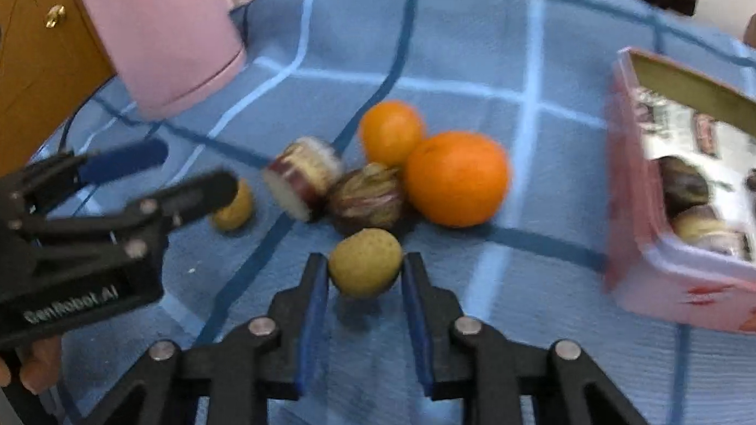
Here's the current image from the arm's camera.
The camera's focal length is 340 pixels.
The real-world width of the small yellow-brown fruit is close to 3 centimetres.
